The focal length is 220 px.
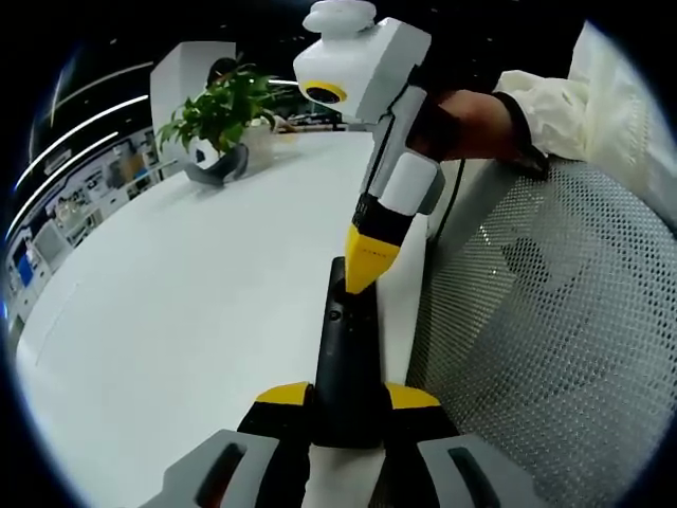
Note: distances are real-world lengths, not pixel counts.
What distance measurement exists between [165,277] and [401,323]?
265mm

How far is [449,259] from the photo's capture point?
0.186m

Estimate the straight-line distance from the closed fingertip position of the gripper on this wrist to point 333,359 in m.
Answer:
0.012

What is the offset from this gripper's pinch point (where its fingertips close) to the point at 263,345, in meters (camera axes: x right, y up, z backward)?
(-0.059, -0.003, -0.022)

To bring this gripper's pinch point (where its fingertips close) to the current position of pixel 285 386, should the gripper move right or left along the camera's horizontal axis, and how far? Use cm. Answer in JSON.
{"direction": "left", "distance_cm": 2.8}

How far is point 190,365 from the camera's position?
5.00 inches

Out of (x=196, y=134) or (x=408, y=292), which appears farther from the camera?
(x=196, y=134)

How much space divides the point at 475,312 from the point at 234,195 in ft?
1.437

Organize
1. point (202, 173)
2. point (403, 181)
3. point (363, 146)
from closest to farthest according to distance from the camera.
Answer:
1. point (403, 181)
2. point (202, 173)
3. point (363, 146)

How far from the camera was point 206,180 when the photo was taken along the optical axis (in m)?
0.395

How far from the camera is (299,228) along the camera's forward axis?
10.61 inches

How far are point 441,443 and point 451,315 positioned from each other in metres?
0.114

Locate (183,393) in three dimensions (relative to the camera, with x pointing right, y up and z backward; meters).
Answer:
(-0.119, -0.087, -0.109)

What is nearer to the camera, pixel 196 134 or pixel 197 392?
pixel 197 392

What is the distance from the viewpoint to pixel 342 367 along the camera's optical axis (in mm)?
110

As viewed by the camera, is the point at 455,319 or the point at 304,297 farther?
the point at 304,297

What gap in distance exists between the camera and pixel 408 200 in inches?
4.21

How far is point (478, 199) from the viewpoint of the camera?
176 mm

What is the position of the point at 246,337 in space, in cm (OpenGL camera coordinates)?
(-7.8, -5.0, -15.1)

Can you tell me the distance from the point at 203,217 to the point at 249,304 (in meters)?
0.249

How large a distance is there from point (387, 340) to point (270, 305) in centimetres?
9.8

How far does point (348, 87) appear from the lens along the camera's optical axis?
10.3cm

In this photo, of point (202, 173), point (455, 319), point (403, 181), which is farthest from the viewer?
point (202, 173)

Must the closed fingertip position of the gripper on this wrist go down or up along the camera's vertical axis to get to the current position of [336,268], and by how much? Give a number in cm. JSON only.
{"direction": "up", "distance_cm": 5.3}

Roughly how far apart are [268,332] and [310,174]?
39.5cm

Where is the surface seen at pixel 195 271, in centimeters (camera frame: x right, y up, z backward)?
(-17.5, -0.1, -21.0)

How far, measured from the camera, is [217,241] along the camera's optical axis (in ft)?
0.837
